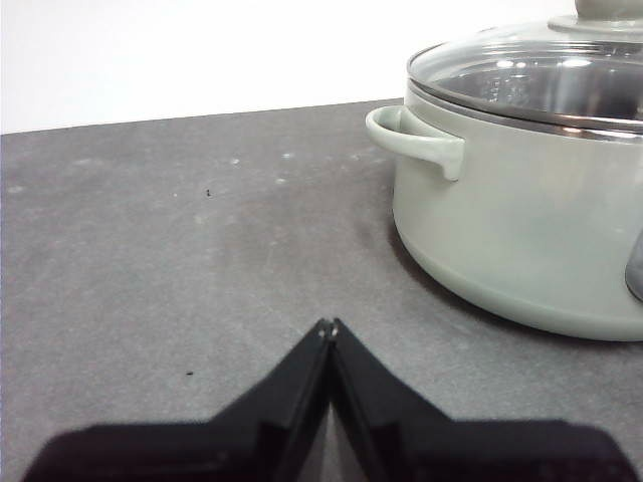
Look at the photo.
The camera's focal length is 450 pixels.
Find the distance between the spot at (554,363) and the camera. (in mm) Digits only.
270

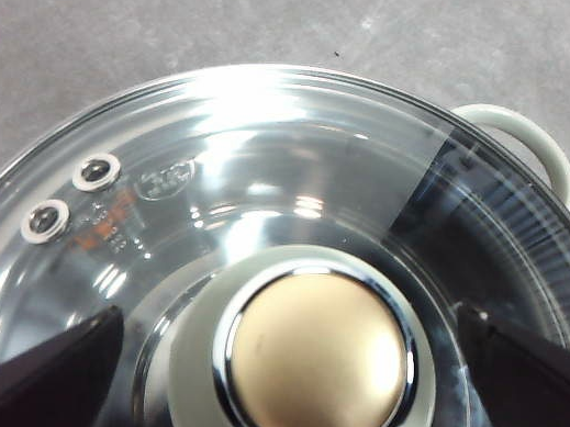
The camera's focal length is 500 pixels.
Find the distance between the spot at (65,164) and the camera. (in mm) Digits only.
183

